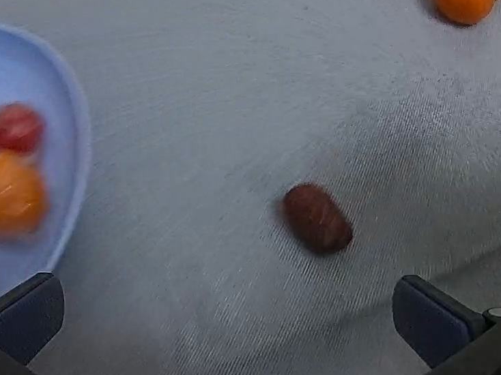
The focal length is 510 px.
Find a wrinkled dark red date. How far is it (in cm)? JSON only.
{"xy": [312, 213], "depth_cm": 19.8}
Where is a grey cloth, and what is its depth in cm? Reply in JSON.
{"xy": [244, 56], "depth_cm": 25.5}
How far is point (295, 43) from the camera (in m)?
0.26
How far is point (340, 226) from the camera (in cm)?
19.5
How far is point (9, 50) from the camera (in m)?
0.25
